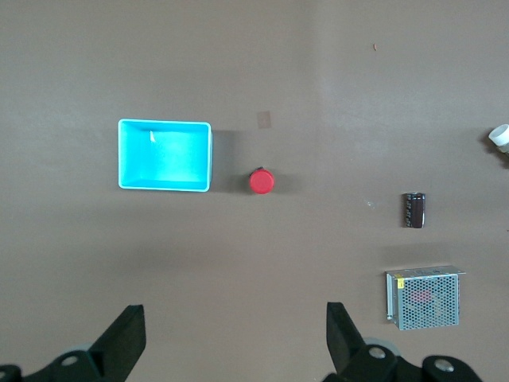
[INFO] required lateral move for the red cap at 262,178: right
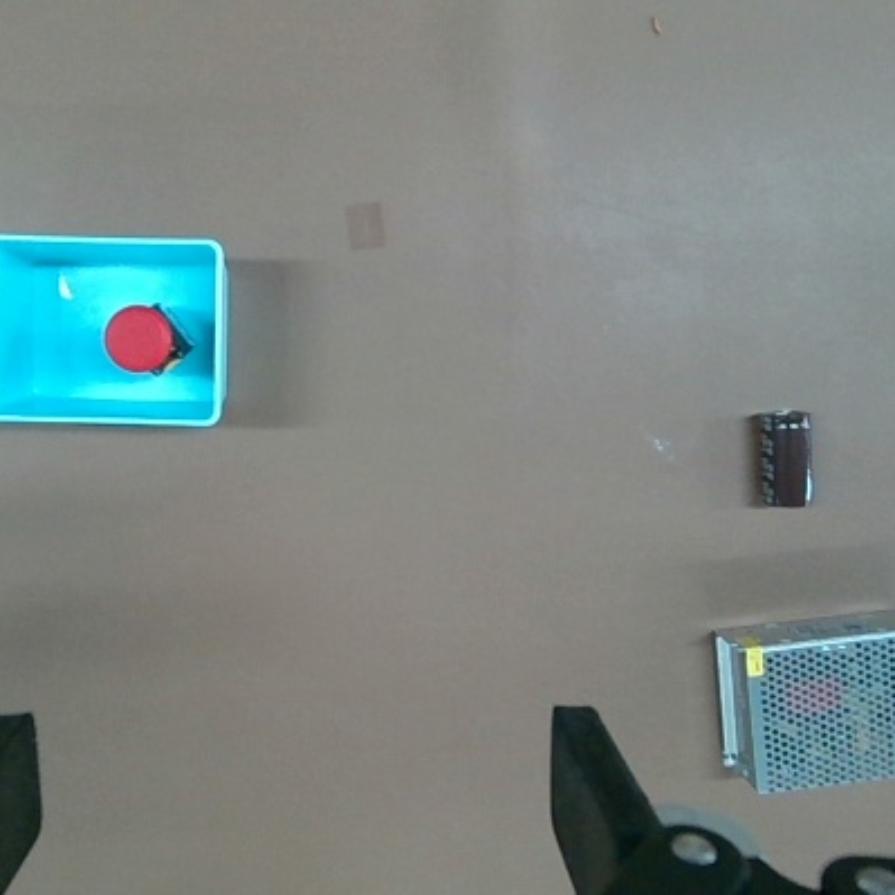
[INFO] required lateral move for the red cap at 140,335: left
